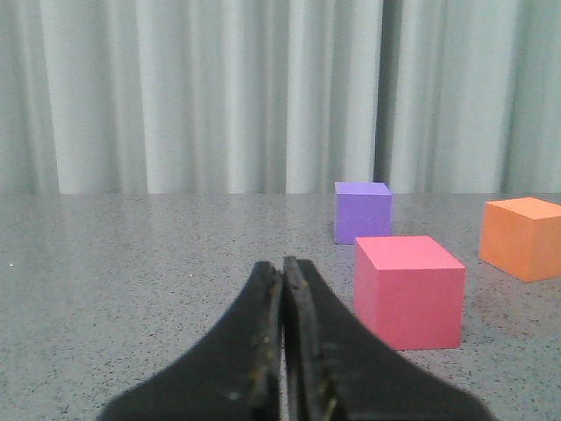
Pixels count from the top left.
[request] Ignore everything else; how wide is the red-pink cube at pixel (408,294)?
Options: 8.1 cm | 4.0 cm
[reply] 8.1 cm
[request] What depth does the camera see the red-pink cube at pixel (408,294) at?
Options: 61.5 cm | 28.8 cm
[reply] 28.8 cm
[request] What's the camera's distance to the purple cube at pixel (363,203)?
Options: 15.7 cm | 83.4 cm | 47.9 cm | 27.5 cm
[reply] 47.9 cm
